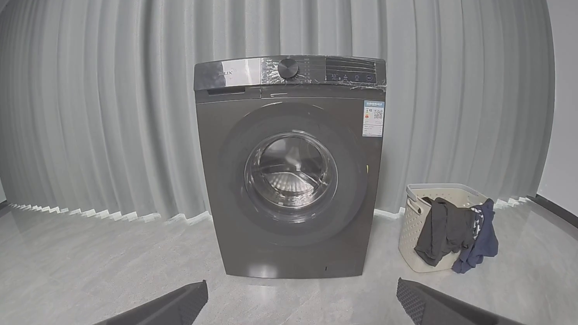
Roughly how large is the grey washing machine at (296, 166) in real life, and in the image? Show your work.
Real span ≈ 58.0 cm
Edges: (203, 166), (379, 166)
Span in the image = 379 − 203 = 176 px
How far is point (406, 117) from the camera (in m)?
1.080
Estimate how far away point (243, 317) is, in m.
0.635
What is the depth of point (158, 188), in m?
1.172
